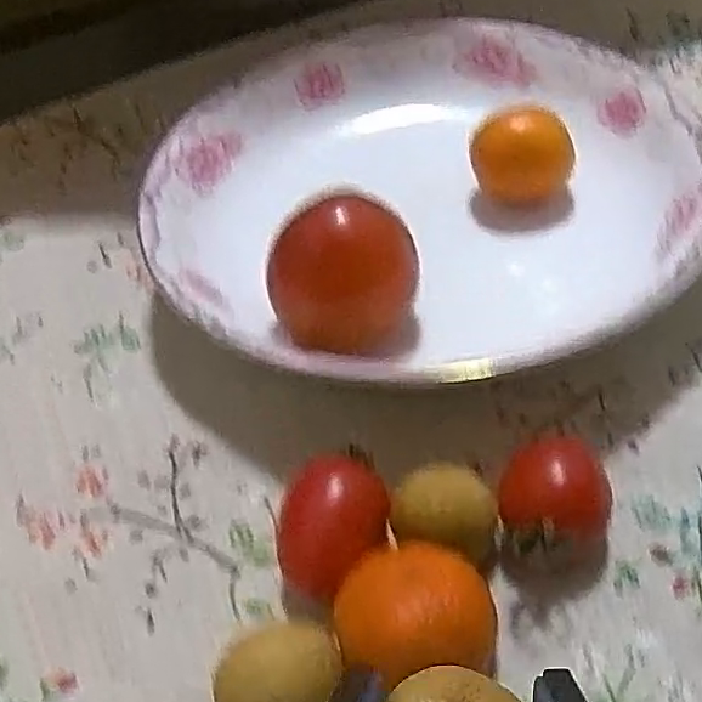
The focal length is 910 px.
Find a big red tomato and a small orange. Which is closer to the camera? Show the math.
Big red tomato: pixel (341, 277), depth ≈ 23.4 cm
Small orange: pixel (415, 606), depth ≈ 18.9 cm
Depths: 18.9 < 23.4
Answer: small orange
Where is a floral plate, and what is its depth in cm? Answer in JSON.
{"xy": [381, 107], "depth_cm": 31.7}
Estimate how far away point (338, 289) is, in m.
0.23
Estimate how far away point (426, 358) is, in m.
0.25
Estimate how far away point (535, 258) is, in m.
0.28
